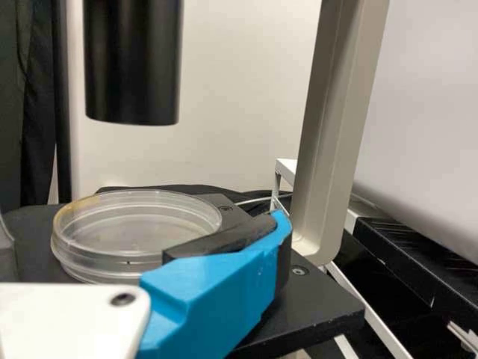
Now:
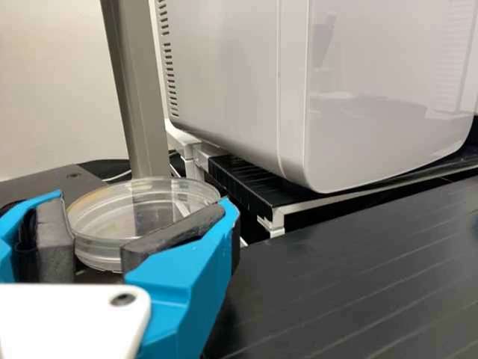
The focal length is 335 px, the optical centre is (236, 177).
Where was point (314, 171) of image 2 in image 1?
out of view
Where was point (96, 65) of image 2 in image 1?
[227, 93]
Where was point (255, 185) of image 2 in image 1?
[446, 276]
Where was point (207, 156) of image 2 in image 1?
[355, 216]
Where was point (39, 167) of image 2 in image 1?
[152, 178]
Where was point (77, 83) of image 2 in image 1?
[206, 107]
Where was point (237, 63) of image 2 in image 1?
[458, 115]
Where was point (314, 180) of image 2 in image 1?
out of view
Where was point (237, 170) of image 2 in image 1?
[407, 245]
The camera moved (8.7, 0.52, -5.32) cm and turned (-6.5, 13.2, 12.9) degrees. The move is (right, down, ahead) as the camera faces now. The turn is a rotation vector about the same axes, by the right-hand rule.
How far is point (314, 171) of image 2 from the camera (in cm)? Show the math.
In image 1: out of view, so can't triangulate
Depth by eye: about 28.8 cm
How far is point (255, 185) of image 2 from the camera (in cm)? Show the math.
In image 1: (446, 276)
Lens distortion: small
Corrected for the turn = (446, 276) rotated by (6.5, -13.2, -12.9) degrees = (359, 193)
Parallax in x = 359 - 255 = 104 px
Pixels from centre = 359 - 236 = 123 px
Depth = (focal length * move right - pixels from centre * move ahead) / parallax = (335 * 8.7 - 123 * (-5.32)) / 104 = (2914.5 - (-654.36)) / 104 = 3568.86 / 104 = 34.3 cm
